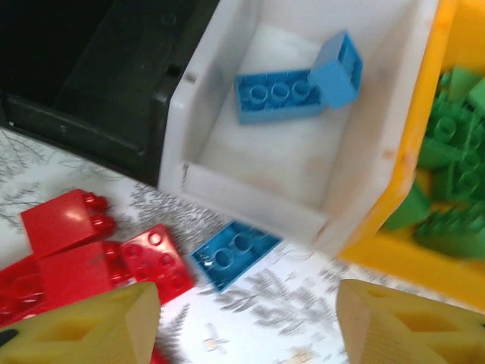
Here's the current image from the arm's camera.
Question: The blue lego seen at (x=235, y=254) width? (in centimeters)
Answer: 3.0

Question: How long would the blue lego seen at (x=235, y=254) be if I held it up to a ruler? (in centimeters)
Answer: 4.5

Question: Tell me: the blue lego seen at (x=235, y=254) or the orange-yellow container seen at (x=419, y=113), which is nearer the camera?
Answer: orange-yellow container

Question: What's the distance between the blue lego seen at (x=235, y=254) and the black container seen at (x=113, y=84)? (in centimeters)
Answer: 16.4

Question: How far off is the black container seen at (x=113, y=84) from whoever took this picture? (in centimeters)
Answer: 23.4

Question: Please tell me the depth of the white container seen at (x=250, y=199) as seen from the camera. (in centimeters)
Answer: 17.8

